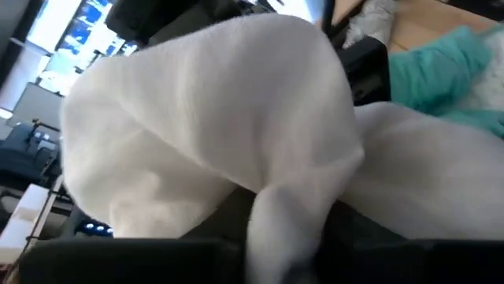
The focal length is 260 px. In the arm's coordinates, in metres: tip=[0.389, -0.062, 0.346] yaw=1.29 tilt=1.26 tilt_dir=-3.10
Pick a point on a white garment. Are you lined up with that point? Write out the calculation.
White garment: pixel (277, 217)
Going straight down, the gripper lands at: (277, 188)
Gap right in the image ~ 0.018 m
Gap up in the image ~ -0.030 m
Image right, in the arm's axes = (cos(yaw), sin(yaw)) = (cos(1.29), sin(1.29)) = (0.277, 0.961)
Image up, in the arm's axes = (-sin(yaw), cos(yaw)) = (-0.961, 0.277)
Move = gap right * image right + gap up * image up = 0.018 * (0.277, 0.961) + (-0.030) * (-0.961, 0.277) = (0.034, 0.009) m
Goal = tip + move = (0.389, -0.062) + (0.034, 0.009) = (0.423, -0.053) m
Length of the move = sqrt(0.034**2 + 0.009**2) = 0.035 m
Lined up (within 0.02 m)? 0.035 >= 0.02, so no
